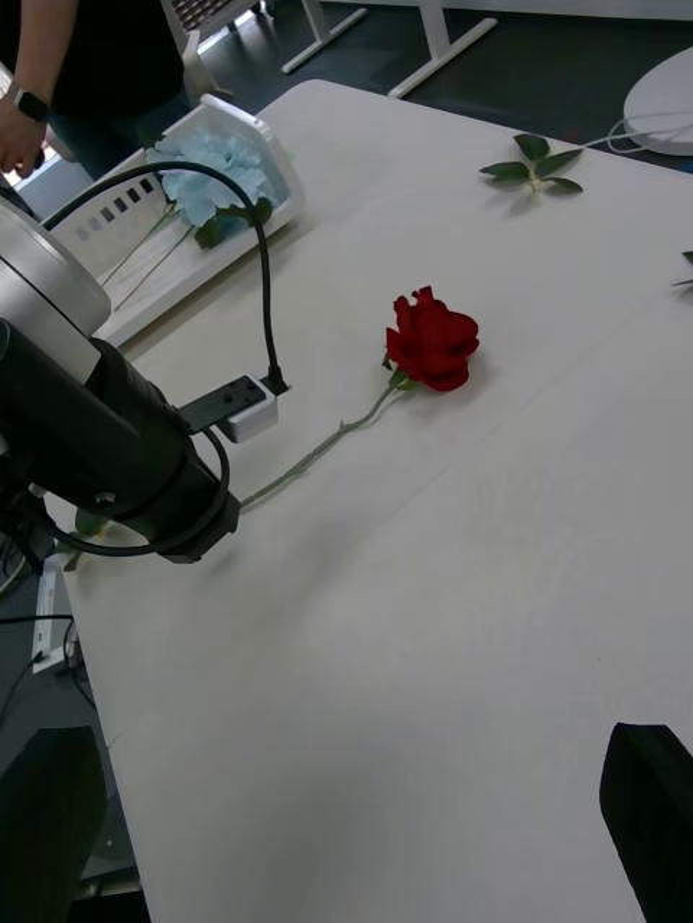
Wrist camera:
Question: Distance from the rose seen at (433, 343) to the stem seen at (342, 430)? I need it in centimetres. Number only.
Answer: 11.5

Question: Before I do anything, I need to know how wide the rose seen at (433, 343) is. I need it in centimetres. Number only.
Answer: 7.9

